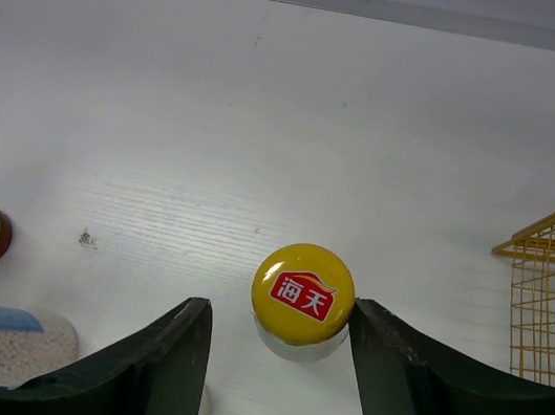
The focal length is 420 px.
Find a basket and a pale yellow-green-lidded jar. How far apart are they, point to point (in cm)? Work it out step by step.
Basket: pixel (547, 311), depth ≈ 29.1 cm
Pale yellow-green-lidded jar: pixel (301, 285), depth ≈ 12.9 cm
Difference in the image plane ≈ 18.7 cm
Depth difference = 29.1 − 12.9 = 16.2 cm
Straight-line distance = √(difference in the image plane² + depth difference²) = √(18.7² + 16.2²) = 24.7 cm
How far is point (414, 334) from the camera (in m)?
0.10
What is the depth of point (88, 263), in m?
0.33
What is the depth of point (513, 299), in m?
0.31
